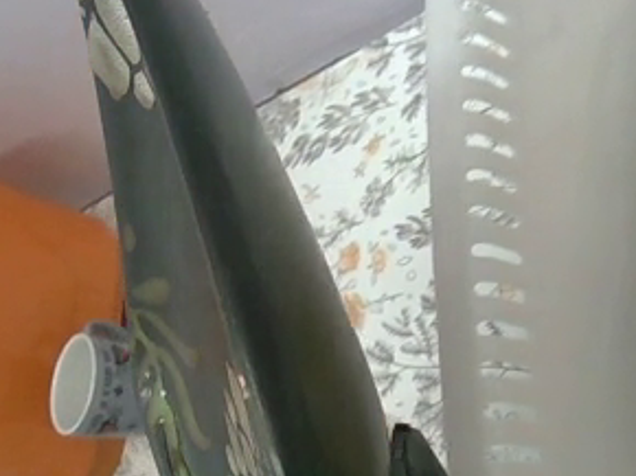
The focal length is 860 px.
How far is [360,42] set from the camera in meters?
0.57

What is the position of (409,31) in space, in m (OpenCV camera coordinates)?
(0.056, -0.124, 0.536)

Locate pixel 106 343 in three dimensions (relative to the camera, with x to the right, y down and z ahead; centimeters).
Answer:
(-14.2, 7.1, 58.3)

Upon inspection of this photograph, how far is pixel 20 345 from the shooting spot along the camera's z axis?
642mm

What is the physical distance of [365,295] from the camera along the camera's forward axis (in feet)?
1.66

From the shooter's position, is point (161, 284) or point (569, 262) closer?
point (161, 284)

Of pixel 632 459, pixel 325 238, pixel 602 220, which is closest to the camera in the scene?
pixel 632 459

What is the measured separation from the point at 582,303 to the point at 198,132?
16.1 cm

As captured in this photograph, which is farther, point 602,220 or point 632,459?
point 602,220

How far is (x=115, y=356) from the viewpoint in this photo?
0.57 meters

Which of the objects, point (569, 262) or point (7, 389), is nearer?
point (569, 262)

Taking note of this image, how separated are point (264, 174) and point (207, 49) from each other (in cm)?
2.4

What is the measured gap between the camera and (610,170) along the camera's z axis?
279 mm

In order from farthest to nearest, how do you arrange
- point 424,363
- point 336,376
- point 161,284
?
1. point 424,363
2. point 161,284
3. point 336,376

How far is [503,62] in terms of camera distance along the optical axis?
0.28m

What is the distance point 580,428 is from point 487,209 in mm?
69

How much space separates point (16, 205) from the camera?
675 millimetres

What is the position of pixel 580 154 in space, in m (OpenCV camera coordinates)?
(0.084, -0.027, 0.276)

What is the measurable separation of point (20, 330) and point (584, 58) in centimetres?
48.4

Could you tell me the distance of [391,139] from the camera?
0.52 metres

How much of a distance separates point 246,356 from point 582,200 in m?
0.19

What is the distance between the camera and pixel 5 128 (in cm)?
73.6
